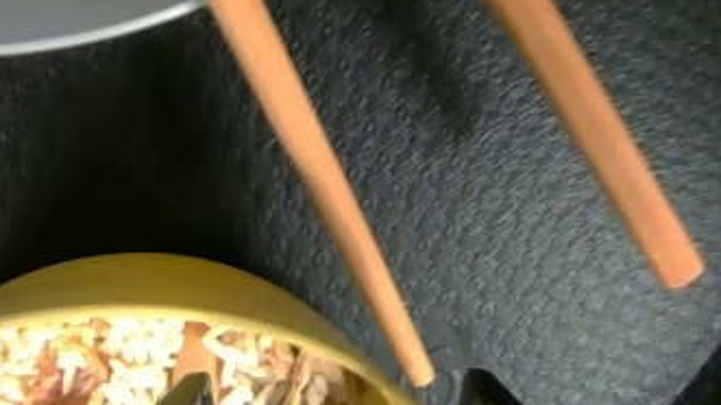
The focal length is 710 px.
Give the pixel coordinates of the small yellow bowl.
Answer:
[81,310]

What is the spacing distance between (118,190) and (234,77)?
0.030 meters

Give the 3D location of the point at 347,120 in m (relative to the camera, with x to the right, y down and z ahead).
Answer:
(-0.003, -0.016, 0.134)

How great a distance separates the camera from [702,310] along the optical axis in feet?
0.538

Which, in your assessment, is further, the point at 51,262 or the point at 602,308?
the point at 602,308

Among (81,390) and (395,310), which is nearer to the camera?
(81,390)

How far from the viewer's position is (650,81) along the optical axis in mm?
144

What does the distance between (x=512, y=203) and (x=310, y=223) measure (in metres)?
0.042

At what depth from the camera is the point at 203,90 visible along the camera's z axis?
0.127 m

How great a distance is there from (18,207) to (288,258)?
0.051 meters

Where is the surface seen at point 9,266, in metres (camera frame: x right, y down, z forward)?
(-0.065, 0.012, 0.131)

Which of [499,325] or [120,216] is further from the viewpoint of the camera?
[499,325]

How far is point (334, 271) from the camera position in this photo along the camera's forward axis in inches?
5.64

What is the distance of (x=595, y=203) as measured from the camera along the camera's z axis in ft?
0.491

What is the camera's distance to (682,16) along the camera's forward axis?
141 millimetres

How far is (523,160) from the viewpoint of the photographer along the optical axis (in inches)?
5.65

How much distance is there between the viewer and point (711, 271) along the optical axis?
0.161 meters
